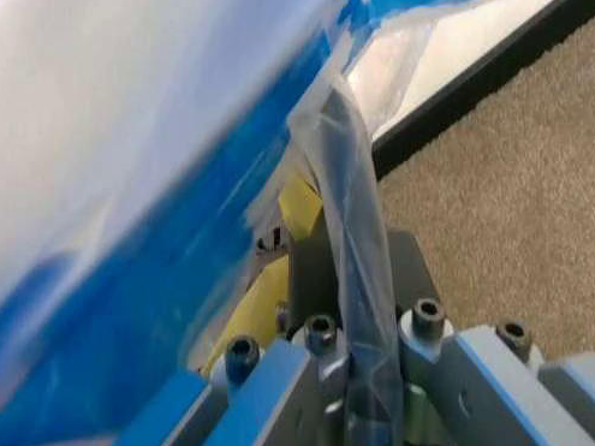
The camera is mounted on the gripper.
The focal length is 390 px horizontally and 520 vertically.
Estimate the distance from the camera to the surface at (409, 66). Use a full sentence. The estimated depth of the surface at (409, 66) from the camera is 449 millimetres.
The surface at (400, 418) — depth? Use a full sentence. The range from the camera to the surface at (400, 418) is 90 millimetres.
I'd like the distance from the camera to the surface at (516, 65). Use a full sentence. The distance between the lens and the surface at (516, 65) is 477 millimetres.
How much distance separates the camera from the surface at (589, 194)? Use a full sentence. The surface at (589, 194) has a depth from the camera of 397 millimetres.
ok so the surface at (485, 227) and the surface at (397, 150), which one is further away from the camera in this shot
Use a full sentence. Ranking the surface at (485, 227) and the surface at (397, 150) by depth, the farther comes out as the surface at (397, 150).
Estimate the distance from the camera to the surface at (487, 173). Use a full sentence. Along the camera's viewing axis, the surface at (487, 173) is 463 millimetres out.
